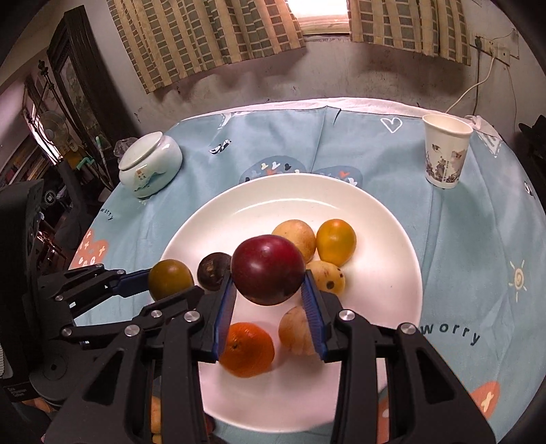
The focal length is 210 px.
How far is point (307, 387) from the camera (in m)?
0.127
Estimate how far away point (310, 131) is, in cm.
32.7
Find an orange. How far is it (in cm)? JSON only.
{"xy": [247, 351], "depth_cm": 12.7}
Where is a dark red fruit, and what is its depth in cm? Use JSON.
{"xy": [268, 269], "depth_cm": 9.8}
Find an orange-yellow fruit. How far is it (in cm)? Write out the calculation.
Pixel: (336, 241)
Opposite edges: (316, 234), (355, 249)
Apparent span = √((355 − 316)² + (249 − 234)²) = 42 px
Real span ≈ 3.7 cm
Distance from the camera = focal length × real span / apparent span = 210 × 3.7 / 42 = 18.5 cm
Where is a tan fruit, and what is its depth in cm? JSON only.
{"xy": [295, 329], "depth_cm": 13.4}
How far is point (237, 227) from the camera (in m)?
0.242
